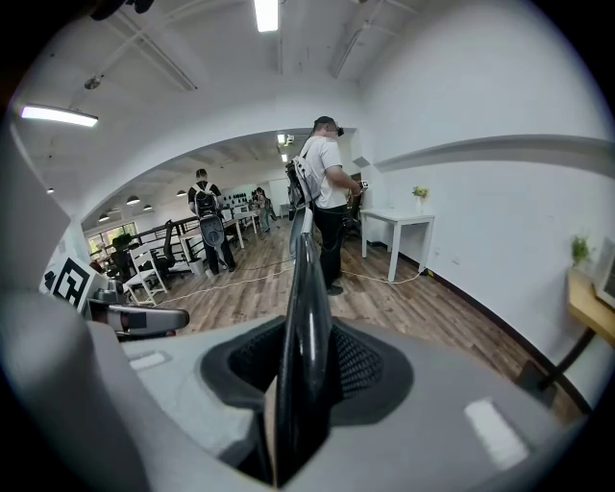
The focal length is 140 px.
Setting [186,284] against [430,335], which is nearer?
[430,335]

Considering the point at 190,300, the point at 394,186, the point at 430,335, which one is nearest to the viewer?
the point at 430,335

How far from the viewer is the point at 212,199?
6.482ft

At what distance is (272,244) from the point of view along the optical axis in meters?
3.60

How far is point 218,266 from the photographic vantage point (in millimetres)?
2490

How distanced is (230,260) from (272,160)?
491.4cm

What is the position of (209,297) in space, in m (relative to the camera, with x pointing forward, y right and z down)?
(1.671, -1.330, 0.715)

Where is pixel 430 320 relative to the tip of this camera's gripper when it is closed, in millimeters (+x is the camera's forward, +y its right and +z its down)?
(862, 1079, 618)

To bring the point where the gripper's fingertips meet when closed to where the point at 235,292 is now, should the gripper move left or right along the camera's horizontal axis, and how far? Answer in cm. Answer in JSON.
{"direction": "left", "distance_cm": 94.7}

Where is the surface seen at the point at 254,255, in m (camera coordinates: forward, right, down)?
(3.014, -1.158, 0.234)

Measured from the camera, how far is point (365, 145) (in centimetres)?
215.1

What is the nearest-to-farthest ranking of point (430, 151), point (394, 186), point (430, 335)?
point (430, 335)
point (430, 151)
point (394, 186)

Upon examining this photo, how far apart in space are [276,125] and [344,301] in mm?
2750

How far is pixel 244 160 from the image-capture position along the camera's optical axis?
17.539ft

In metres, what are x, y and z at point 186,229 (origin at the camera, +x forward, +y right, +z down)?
(2.634, -2.647, -0.330)

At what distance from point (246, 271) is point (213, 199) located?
4.198 ft

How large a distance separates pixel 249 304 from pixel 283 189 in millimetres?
5382

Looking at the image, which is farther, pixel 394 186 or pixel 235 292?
pixel 394 186

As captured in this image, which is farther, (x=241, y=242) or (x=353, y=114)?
(x=241, y=242)

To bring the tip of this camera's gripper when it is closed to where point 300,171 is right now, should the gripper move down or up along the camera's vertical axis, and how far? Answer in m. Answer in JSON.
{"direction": "up", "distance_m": 0.665}

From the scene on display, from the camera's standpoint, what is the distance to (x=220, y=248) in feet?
7.58

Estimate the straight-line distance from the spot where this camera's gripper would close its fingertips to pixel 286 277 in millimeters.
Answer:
1986

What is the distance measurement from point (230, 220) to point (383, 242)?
3346mm

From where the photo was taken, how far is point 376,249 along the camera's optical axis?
2549 mm

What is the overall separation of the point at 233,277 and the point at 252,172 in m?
5.06

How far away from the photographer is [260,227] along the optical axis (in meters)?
5.74

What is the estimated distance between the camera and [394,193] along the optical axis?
2.02 meters
